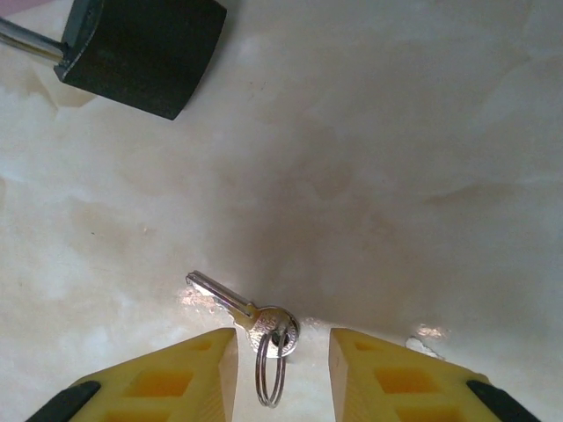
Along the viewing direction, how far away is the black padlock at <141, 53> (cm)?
From the lens, the black padlock at <141, 53> is about 7.6 centimeters away.
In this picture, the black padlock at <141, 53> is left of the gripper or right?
The black padlock at <141, 53> is positioned to the gripper's left.
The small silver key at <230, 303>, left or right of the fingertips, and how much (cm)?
In the left-right direction, the small silver key at <230, 303> is displaced from the claw by 1.7 centimeters to the left.
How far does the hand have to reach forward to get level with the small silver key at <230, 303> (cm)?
Ignoring sideways offset, the small silver key at <230, 303> is ahead of the fingertips along the gripper's axis by 1.8 centimeters.
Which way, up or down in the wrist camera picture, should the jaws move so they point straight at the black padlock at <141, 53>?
In my own camera frame, to point at the black padlock at <141, 53> I have to go up.
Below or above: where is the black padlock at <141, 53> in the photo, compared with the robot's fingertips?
The black padlock at <141, 53> appears above the robot's fingertips in the photo.
